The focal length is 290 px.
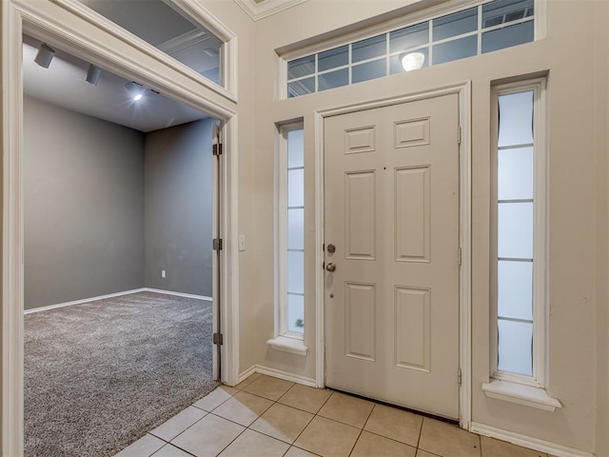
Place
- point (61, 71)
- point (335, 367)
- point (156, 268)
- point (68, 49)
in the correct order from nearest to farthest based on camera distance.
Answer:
point (68, 49), point (335, 367), point (61, 71), point (156, 268)

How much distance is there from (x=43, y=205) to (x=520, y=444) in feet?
19.4

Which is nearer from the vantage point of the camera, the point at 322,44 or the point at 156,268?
the point at 322,44

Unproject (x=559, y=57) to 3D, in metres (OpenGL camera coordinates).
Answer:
(1.40, 0.93, -1.60)

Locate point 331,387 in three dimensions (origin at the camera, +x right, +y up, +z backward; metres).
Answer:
(0.20, -1.19, -2.20)

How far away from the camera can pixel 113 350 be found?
9.63ft

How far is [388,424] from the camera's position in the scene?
1.82 meters

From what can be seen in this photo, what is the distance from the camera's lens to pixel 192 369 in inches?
99.5

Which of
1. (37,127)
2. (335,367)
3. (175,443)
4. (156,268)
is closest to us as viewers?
(175,443)

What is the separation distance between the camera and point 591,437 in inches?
60.2

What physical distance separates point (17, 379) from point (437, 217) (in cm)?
222

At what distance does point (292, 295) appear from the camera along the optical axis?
2.48 m

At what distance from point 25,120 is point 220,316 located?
14.0ft

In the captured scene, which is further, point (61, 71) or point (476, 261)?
point (61, 71)

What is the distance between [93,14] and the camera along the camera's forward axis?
1.40 metres

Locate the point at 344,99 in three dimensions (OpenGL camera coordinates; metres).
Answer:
(0.29, 0.94, -2.13)

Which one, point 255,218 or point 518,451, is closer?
point 518,451

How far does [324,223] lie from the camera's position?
2.22 m

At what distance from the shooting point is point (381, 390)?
2031 millimetres

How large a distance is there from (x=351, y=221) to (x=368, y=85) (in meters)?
0.96

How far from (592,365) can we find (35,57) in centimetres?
509

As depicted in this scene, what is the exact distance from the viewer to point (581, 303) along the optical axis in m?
1.57

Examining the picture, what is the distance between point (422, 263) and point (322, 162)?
3.33 feet
